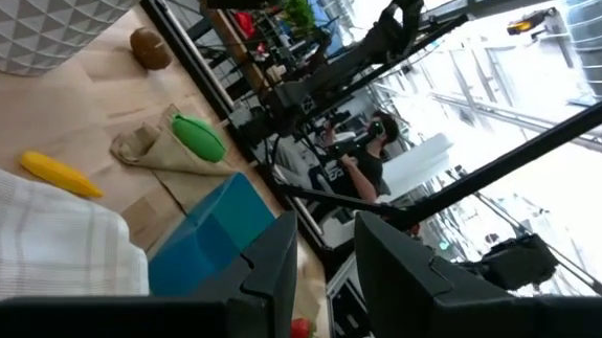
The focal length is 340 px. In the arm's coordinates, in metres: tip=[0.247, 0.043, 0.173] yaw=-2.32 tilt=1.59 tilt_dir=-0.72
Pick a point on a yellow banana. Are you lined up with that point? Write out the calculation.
Yellow banana: pixel (45, 167)
Going straight down, the gripper lands: below the image
Error right in the image ≈ -0.090 m
Error up in the image ≈ 0.139 m
Image right, in the arm's axes = (cos(yaw), sin(yaw)) = (cos(-2.32), sin(-2.32)) = (-0.681, -0.732)
Image up, in the arm's axes = (-sin(yaw), cos(yaw)) = (0.732, -0.681)
Move = error right × image right + error up × image up = -0.090 × (-0.681, -0.732) + 0.139 × (0.732, -0.681) = (0.163, -0.029) m
New position = tip + move = (0.247, 0.043) + (0.163, -0.029) = (0.410, 0.014) m
Length of the move = √(0.163² + (-0.029)²) = 0.166 m
Lined up (within 0.02 m)? 0.166 ≥ 0.02, so no
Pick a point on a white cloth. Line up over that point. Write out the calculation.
White cloth: pixel (48, 247)
Going straight down, the gripper lands: below the image
Error right in the image ≈ -0.042 m
Error up in the image ≈ 0.080 m
Image right, in the arm's axes = (cos(yaw), sin(yaw)) = (cos(-2.32), sin(-2.32)) = (-0.681, -0.732)
Image up, in the arm's axes = (-sin(yaw), cos(yaw)) = (0.732, -0.681)
Move = error right × image right + error up × image up = -0.042 × (-0.681, -0.732) + 0.080 × (0.732, -0.681) = (0.087, -0.024) m
New position = tip + move = (0.247, 0.043) + (0.087, -0.024) = (0.334, 0.019) m
Length of the move = √(0.087² + (-0.024)²) = 0.090 m
Lined up already (within 0.02 m)? 0.090 ≥ 0.02, so no
